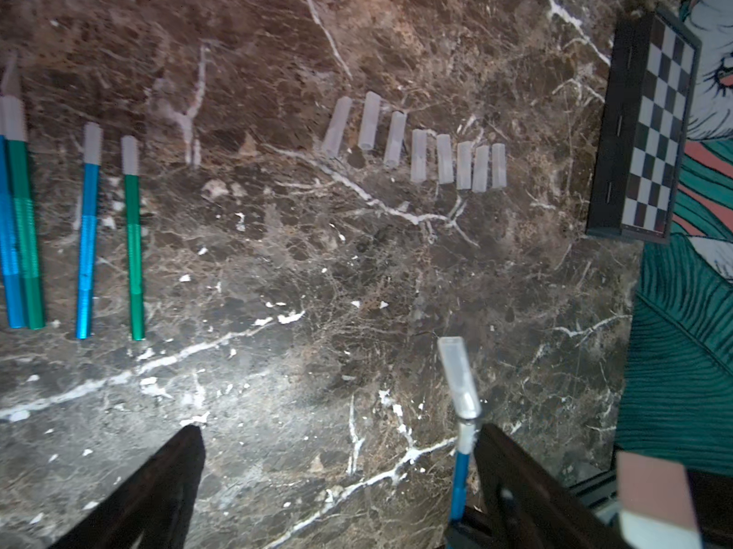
forward reach from the gripper tips to the translucent protective cap @ (453, 351) (mm) ... 60
the translucent protective cap @ (453, 351) sideways distance from gripper (mm) ... 60 to the right
